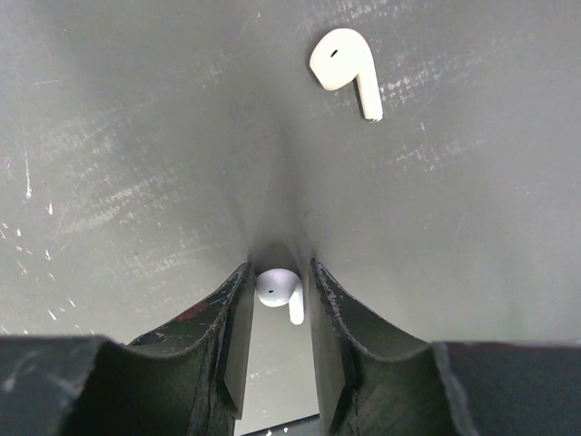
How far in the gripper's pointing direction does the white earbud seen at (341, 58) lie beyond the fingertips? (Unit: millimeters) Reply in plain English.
Along where the gripper points, the separation between its tips and the white earbud seen at (341, 58) is 21 millimeters.
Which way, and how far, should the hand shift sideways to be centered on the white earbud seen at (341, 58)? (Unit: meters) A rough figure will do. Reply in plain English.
Compared with the fingertips, the white earbud seen at (341, 58) sits off to the side by 0.02 meters right.
